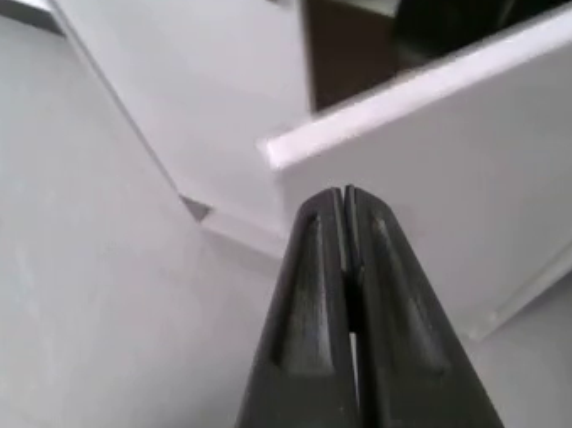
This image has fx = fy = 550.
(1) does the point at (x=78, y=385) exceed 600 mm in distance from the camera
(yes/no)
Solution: yes
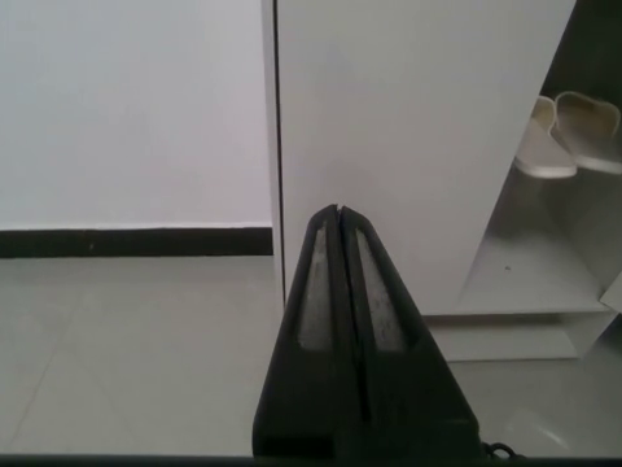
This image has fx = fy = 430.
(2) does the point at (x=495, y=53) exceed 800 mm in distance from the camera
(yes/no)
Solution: no
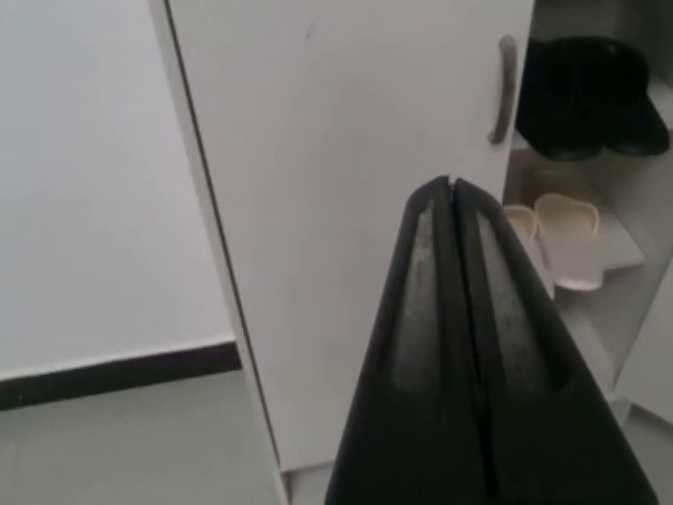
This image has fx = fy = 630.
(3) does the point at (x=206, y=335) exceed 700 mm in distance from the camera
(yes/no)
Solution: yes
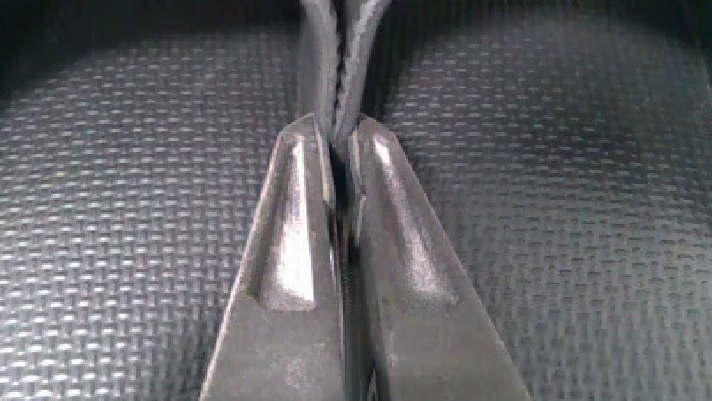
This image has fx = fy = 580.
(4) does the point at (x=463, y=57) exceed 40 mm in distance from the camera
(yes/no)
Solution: yes
